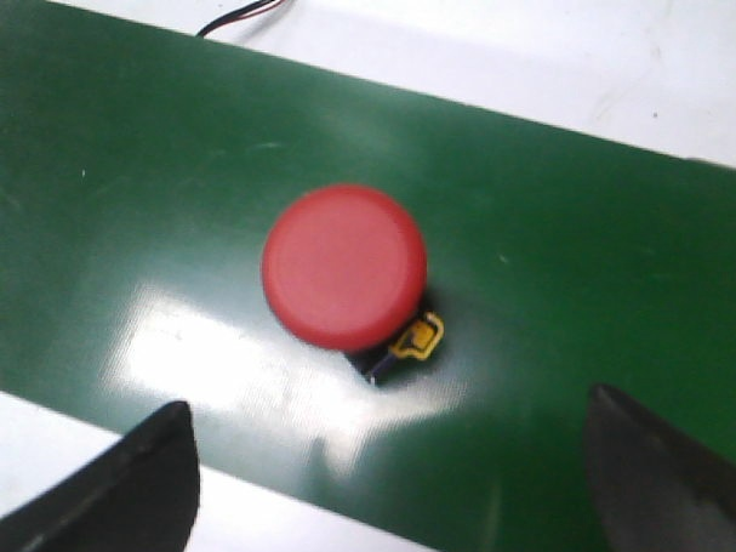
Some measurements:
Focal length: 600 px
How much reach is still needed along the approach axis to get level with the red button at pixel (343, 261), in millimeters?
Roughly 29 mm.
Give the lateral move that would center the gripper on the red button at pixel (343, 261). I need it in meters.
0.012 m to the left.
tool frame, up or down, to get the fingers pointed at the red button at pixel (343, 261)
Up.
